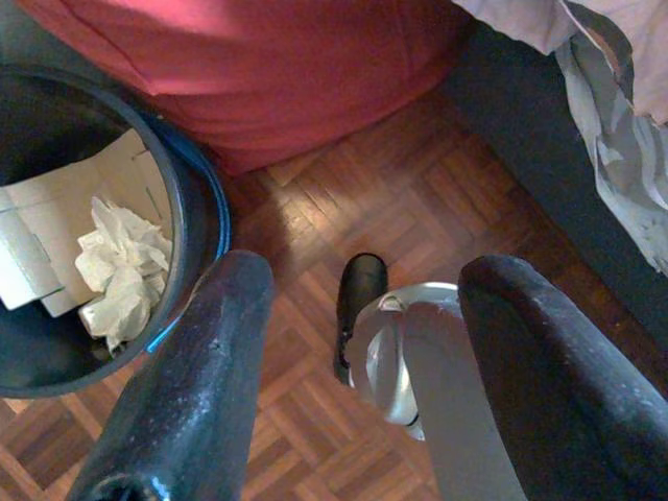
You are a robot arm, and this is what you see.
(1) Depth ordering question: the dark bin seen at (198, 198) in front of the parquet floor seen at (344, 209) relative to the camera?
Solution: Yes.
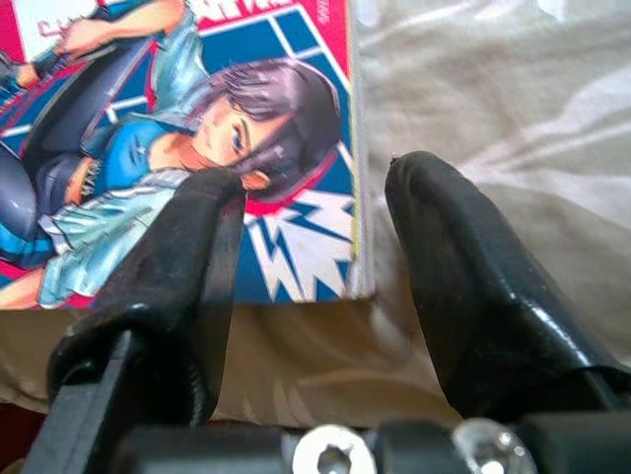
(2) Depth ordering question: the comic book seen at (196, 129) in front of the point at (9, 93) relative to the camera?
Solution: Yes.
